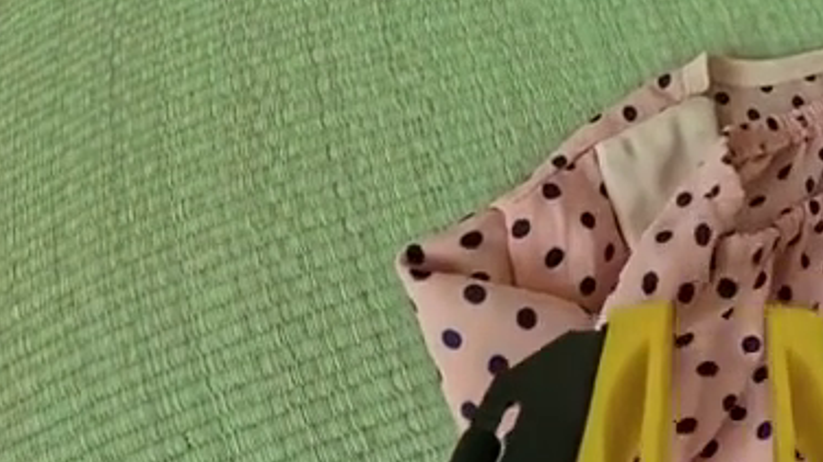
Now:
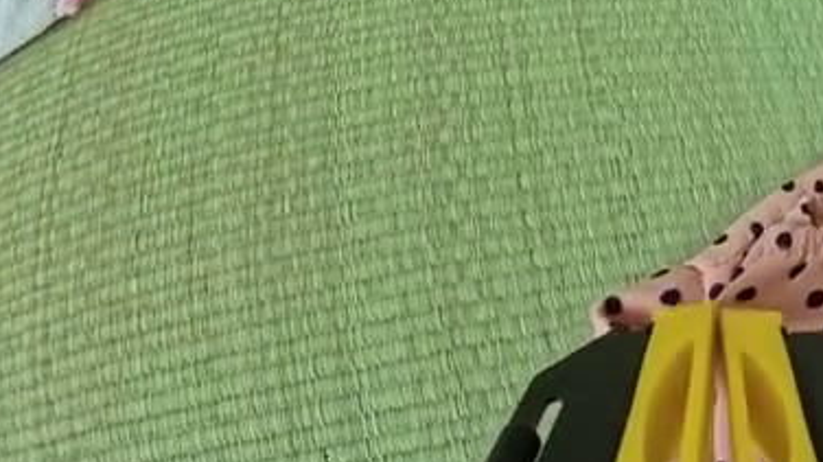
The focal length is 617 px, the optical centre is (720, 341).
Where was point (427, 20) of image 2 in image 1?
[240, 18]
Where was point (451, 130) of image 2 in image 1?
[265, 117]
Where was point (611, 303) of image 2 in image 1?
[413, 252]
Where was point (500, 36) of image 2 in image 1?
[305, 19]
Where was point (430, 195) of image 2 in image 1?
[250, 182]
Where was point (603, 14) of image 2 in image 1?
out of view
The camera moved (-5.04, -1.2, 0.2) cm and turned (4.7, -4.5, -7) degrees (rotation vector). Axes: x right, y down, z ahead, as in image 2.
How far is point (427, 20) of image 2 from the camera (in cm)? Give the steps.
Same point in image 1: (240, 18)
Lens distortion: too large to triangulate
Depth ~ 21.5 cm
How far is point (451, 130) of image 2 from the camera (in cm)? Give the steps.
Same point in image 1: (265, 117)
Lens distortion: too large to triangulate
Depth ~ 21.3 cm
